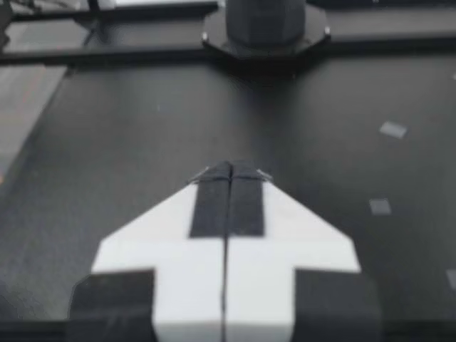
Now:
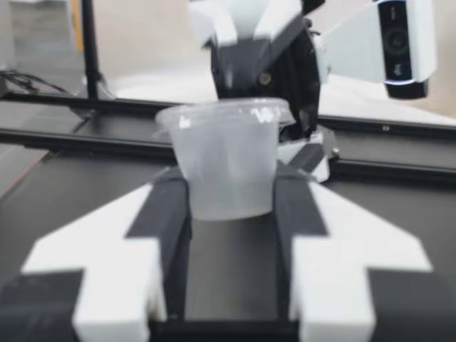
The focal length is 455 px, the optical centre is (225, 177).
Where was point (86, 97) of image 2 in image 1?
[88, 9]
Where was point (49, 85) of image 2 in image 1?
[50, 2]
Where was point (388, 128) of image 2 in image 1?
[378, 1]
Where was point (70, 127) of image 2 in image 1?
[79, 41]
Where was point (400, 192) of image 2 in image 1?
[387, 62]
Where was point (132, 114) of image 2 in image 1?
[133, 19]
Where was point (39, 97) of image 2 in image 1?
[44, 15]
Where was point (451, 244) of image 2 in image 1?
[429, 103]
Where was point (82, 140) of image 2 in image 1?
[95, 54]
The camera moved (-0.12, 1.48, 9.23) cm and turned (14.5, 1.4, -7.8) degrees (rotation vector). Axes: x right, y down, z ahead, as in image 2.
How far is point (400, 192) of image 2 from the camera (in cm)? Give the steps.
In image 1: (387, 62)
Lens distortion: small
With the camera's turn undone = (387, 62) rotated by (-14.5, -1.4, 7.8) degrees = (377, 201)
Parallax in x = 377 - 400 = -23 px
Pixels from centre = 377 - 225 = 152 px
Depth = (focal length × move right - pixels from centre × move ahead) / parallax = (455 × (-0.12) - 152 × 9.23) / (-23) = (-54.6 - 1402.96) / (-23) = -1457.56 / (-23) = 63.4 cm
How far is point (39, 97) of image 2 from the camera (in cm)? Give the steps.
In image 1: (44, 15)
Lens distortion: small
With the camera's turn undone = (44, 15) rotated by (-14.5, -1.4, 7.8) degrees = (57, 113)
Parallax in x = 57 - 39 = 18 px
Pixels from centre = 57 - 225 = -168 px
Depth = (focal length × move right - pixels from centre × move ahead) / parallax = (455 × (-0.12) - (-168) × 9.23) / 18 = (-54.6 - (-1550.64)) / 18 = 1496.04 / 18 = 83.1 cm
